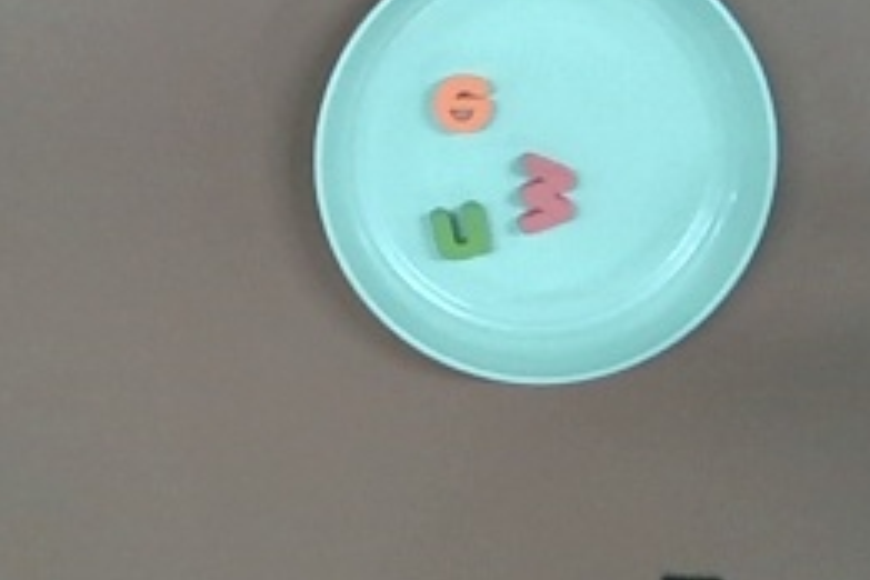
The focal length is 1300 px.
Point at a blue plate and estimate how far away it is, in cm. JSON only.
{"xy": [541, 61], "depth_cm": 56.6}
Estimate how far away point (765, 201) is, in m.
0.558
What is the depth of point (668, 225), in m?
0.578
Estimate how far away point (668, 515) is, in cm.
60.6
